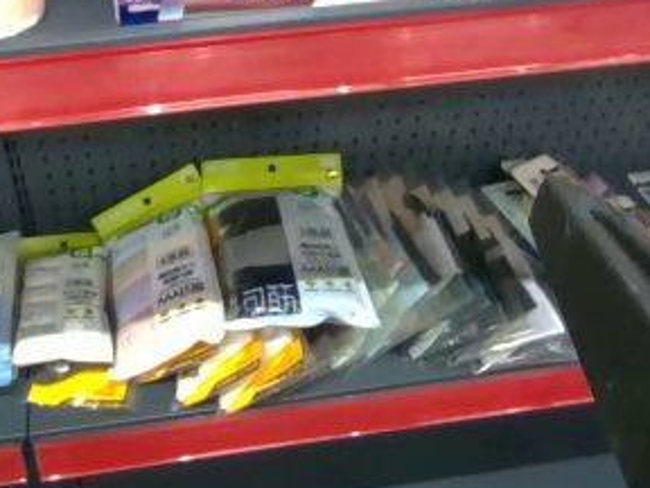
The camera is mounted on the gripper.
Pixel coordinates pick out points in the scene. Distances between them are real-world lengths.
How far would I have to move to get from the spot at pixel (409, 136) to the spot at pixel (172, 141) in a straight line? About 27.7 cm
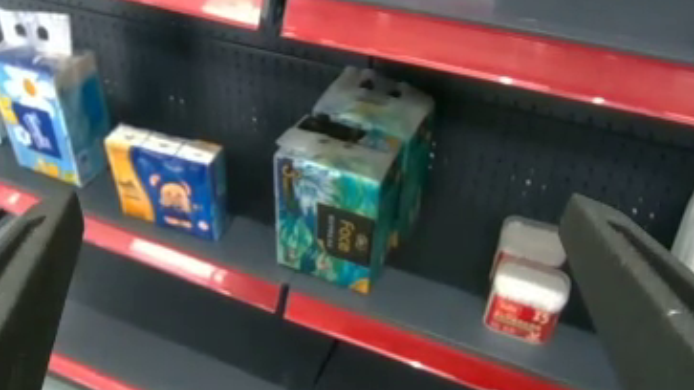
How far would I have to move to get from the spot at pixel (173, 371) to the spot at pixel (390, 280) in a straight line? About 48.2 cm
